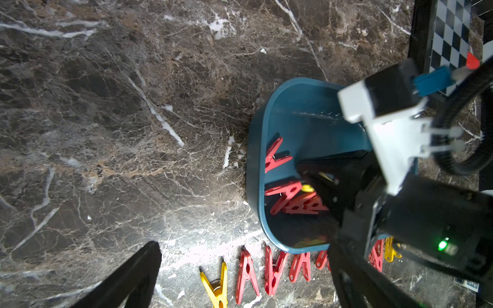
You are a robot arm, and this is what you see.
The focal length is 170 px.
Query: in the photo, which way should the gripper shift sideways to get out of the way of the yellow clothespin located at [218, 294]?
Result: right
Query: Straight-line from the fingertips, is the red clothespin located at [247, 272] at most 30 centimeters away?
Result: yes
